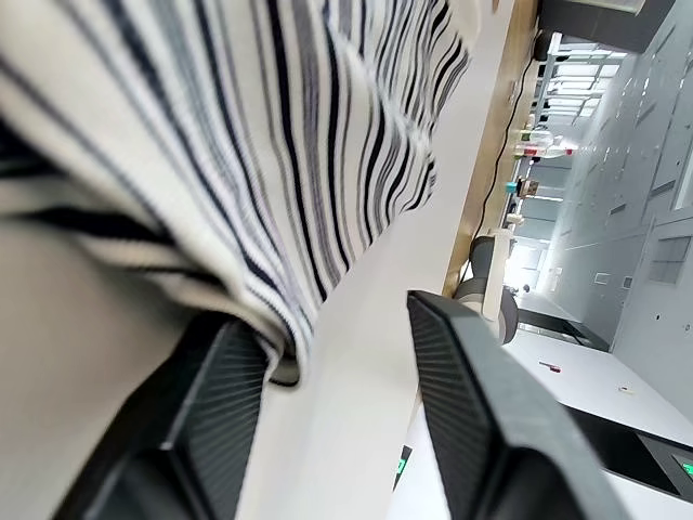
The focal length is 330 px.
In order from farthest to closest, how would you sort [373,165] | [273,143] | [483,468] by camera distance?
1. [373,165]
2. [273,143]
3. [483,468]

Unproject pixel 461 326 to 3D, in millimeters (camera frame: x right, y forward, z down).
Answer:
(26, 72, 10)

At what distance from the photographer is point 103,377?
69 millimetres

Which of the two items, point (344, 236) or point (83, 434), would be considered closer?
point (83, 434)

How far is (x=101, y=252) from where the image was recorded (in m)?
0.064

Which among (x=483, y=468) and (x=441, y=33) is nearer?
(x=483, y=468)

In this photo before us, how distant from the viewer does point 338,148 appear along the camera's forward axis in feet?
0.322

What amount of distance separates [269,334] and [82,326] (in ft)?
0.119

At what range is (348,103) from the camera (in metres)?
0.092

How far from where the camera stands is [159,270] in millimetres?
70

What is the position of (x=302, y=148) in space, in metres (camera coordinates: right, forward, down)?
(-0.011, 0.089, -0.036)

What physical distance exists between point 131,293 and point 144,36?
47 mm

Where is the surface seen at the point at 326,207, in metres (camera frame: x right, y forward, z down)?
(-0.005, 0.104, -0.023)

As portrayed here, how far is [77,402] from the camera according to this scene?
0.066 metres

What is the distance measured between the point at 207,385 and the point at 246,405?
0.71 inches

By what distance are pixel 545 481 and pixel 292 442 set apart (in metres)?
0.114

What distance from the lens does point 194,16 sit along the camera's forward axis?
61mm

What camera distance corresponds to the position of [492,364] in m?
0.065

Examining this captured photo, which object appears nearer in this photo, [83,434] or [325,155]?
[83,434]

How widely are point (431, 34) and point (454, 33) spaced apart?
0.071 ft

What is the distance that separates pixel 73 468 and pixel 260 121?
0.086 meters

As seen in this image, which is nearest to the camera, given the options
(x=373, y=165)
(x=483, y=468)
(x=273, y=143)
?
(x=483, y=468)

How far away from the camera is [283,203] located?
90 millimetres
